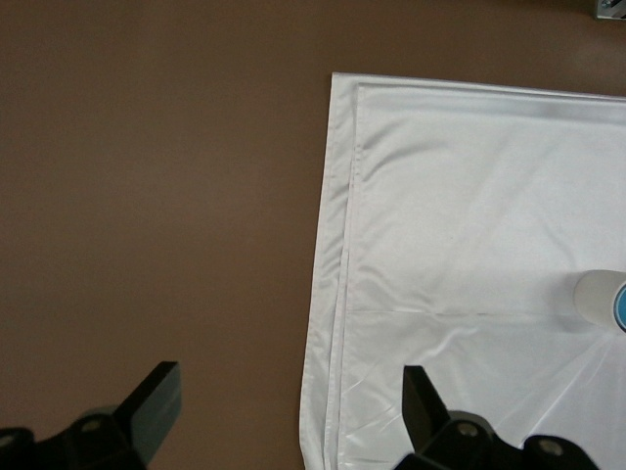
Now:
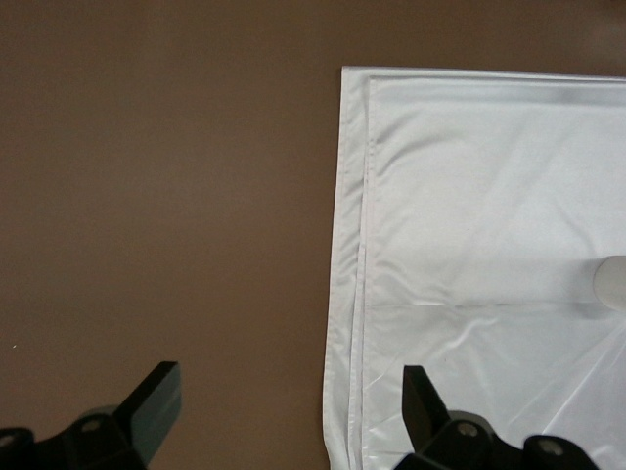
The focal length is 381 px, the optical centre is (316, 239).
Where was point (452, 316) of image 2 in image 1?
[432, 324]
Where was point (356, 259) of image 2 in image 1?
[339, 263]
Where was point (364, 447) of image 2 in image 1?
[340, 454]
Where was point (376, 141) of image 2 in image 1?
[362, 147]
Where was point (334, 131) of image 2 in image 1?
[321, 136]
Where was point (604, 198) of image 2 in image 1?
[586, 212]
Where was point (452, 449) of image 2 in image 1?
on the gripper
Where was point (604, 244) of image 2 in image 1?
[585, 258]
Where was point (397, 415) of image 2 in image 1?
[375, 422]
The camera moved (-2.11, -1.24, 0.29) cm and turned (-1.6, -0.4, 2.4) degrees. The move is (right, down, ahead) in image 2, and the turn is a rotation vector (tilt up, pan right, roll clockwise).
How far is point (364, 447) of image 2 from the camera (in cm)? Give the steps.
In image 1: (340, 454)
Lens distortion: small
With the camera's turn undone = (340, 454) rotated by (1.6, 0.4, -2.4) degrees = (351, 439)
Disparity in x = 351 - 364 = -13 px
Pixels from centre = 351 - 316 = 35 px
Depth = (focal length × move right - pixels from centre × move ahead) / disparity = (381 × (-2.11) - 35 × 0.29) / (-13) = (-803.91 - 10.15) / (-13) = -814.06 / (-13) = 62.6 cm
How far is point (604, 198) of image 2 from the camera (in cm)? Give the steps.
In image 1: (586, 212)
Lens distortion: small
With the camera's turn undone = (586, 212) rotated by (1.6, 0.4, -2.4) degrees = (589, 190)
Disparity in x = 589 - 604 = -15 px
Pixels from centre = 589 - 316 = 273 px
Depth = (focal length × move right - pixels from centre × move ahead) / disparity = (381 × (-2.11) - 273 × 0.29) / (-15) = (-803.91 - 79.17) / (-15) = -883.08 / (-15) = 58.9 cm
